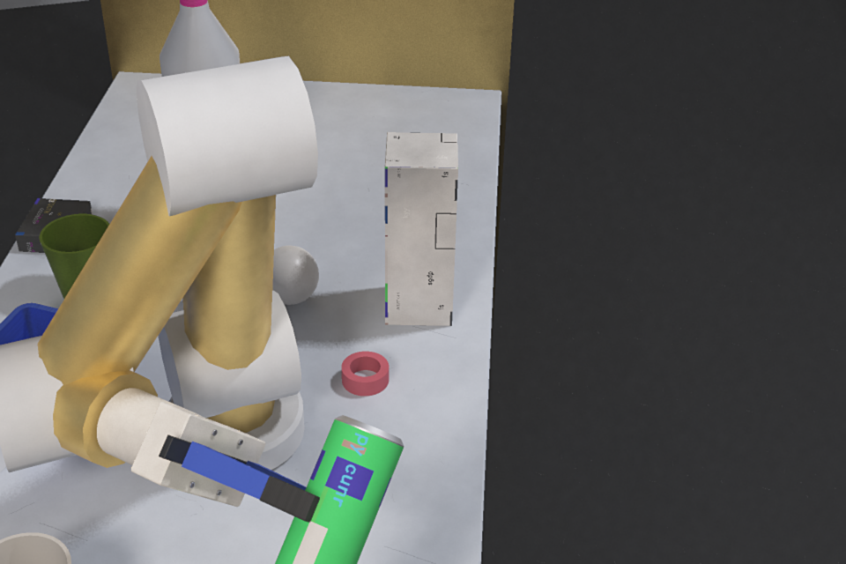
**Question:** From the camera, how far is the box at pixel <420, 227>?
(A) 1.24 m
(B) 2.19 m
(C) 0.70 m
(D) 3.87 m
**Answer:** (A)

**Question:** Does the spot at pixel <308, 278> fall at a range of less than 0.88 m from the camera?
(A) No
(B) Yes
**Answer:** (A)

**Question:** Along the optical axis, what's the offset from the ball at pixel <294, 274> to the spot at pixel <127, 73>?
(A) 0.07 m
(B) 0.49 m
(C) 0.13 m
(D) 0.26 m
**Answer:** (B)

**Question:** When you look at this picture and think about how far things are from the camera, which would you say is nearer, the spot at pixel <398, 265> or the spot at pixel <213, 296>?
(A) the spot at pixel <213, 296>
(B) the spot at pixel <398, 265>
**Answer:** (A)

**Question:** Range to the spot at pixel <680, 420>?
(A) 2.26 m
(B) 4.60 m
**Answer:** (A)

**Question:** Say whether the spot at pixel <234, 403> is located less than 2 m from the camera that shot this.
(A) No
(B) Yes
**Answer:** (B)

